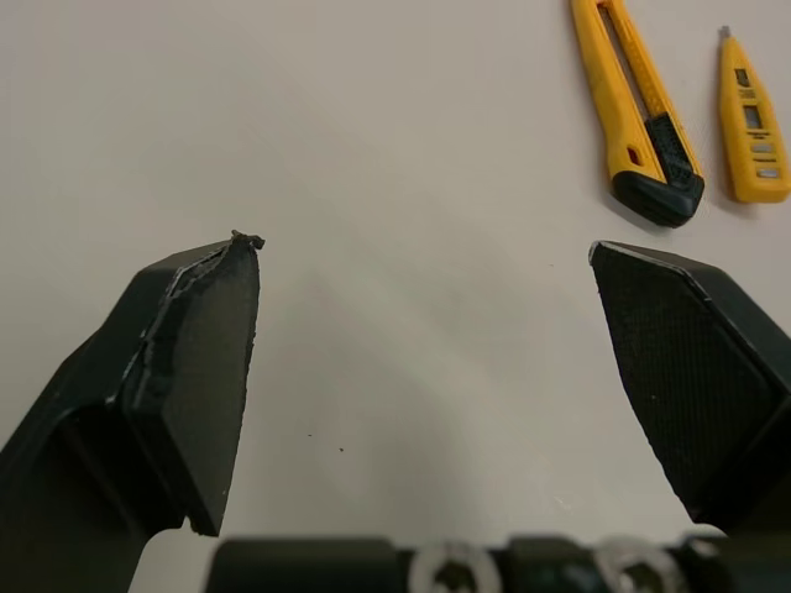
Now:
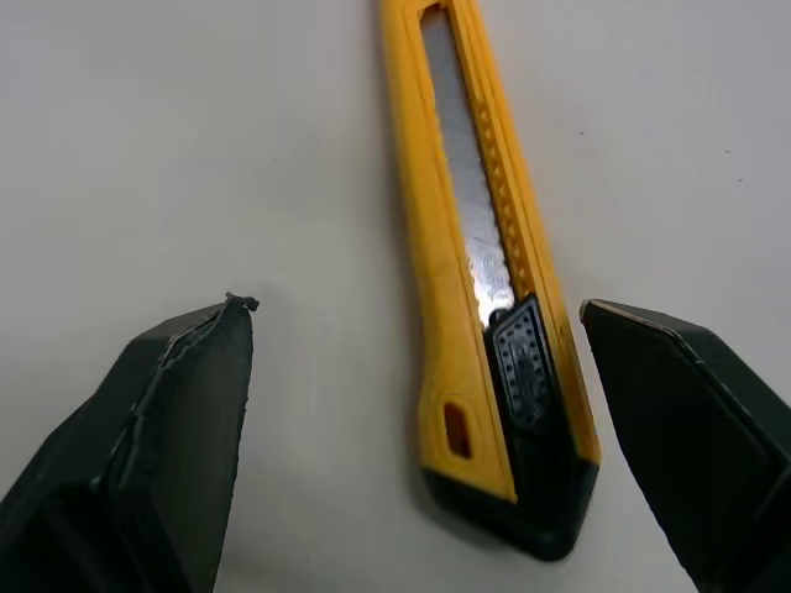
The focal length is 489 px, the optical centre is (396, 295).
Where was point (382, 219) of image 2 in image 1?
[594, 148]
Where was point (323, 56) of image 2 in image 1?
[547, 79]
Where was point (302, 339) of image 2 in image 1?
[560, 189]
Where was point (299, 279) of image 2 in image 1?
[553, 166]
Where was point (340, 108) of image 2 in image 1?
[561, 101]
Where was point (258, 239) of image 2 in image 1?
[527, 146]
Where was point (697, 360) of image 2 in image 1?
on the gripper
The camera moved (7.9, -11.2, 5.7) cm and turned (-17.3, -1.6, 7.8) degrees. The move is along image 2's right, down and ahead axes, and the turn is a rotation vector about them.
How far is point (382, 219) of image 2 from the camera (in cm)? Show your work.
In image 1: (594, 148)
Lens distortion: small
Corrected for the turn = (594, 148) rotated by (17.3, 1.6, -7.8) degrees = (608, -72)
Parallax in y = -72 - 219 = -291 px
Pixels from centre = -72 - 295 = -367 px
Depth = (focal length * move down - pixels from centre * move ahead) / parallax = (489 * (-11.2) - (-367) * 5.7) / (-291) = (-5476.8 - (-2091.9)) / (-291) = -3384.9 / (-291) = 11.6 cm
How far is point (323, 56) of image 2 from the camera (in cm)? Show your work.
In image 1: (547, 79)
Lens distortion: small
Corrected for the turn = (547, 79) rotated by (17.3, 1.6, -7.8) degrees = (548, -162)
Parallax in x = 548 - 323 = 225 px
Pixels from centre = 548 - 396 = 152 px
Depth = (focal length * move right - pixels from centre * move ahead) / parallax = (489 * 7.9 - 152 * 5.7) / 225 = (3863.1 - 866.4) / 225 = 2996.7 / 225 = 13.3 cm
